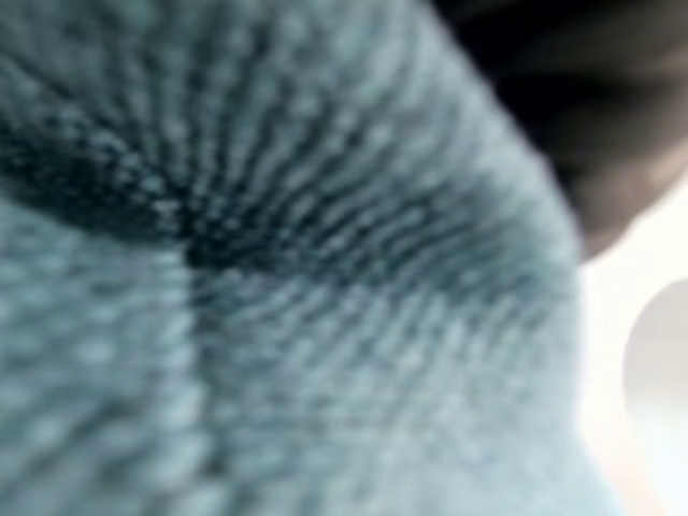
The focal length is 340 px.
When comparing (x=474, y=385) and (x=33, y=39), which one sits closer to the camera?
(x=33, y=39)

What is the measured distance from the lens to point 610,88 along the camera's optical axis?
0.195ft

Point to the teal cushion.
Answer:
(269,301)

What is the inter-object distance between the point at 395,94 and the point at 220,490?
1.79 inches

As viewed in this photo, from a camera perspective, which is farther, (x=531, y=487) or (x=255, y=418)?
(x=531, y=487)

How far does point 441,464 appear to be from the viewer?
0.068 metres

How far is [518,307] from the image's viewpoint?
0.242ft

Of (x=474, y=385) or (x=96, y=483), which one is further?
(x=474, y=385)

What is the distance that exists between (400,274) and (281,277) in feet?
0.078

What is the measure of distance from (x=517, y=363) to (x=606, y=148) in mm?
50

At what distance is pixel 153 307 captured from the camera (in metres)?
0.046

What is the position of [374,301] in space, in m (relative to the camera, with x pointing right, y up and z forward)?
(0.004, -0.004, 0.061)

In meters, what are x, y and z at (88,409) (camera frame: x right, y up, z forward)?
(-0.021, -0.011, 0.028)

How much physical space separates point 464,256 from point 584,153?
37 millimetres

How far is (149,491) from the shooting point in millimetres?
29

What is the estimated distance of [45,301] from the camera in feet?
0.099

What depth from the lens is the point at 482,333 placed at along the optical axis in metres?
0.065

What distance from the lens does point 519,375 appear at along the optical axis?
0.262 feet
